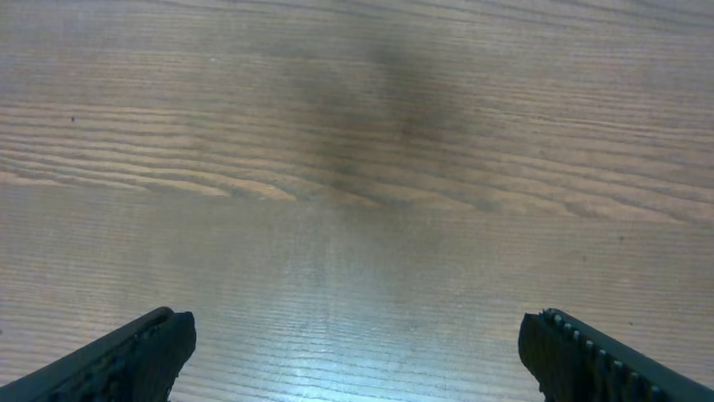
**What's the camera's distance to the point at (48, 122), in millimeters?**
About 345 mm

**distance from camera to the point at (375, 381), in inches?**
About 11.7 in

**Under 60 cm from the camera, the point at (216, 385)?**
Yes

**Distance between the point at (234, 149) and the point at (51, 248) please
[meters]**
About 0.184 m

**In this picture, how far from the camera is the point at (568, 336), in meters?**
About 0.077 m

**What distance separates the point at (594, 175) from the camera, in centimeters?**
About 32.7 cm

